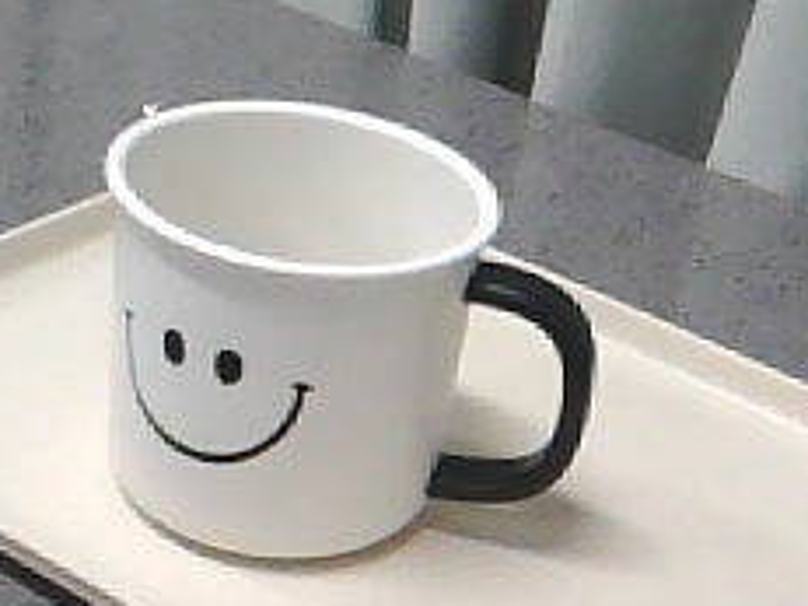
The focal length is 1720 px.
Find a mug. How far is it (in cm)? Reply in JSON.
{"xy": [306, 271], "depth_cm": 37.1}
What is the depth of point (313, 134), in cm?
44.6
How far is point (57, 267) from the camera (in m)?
0.534
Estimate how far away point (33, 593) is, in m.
0.407
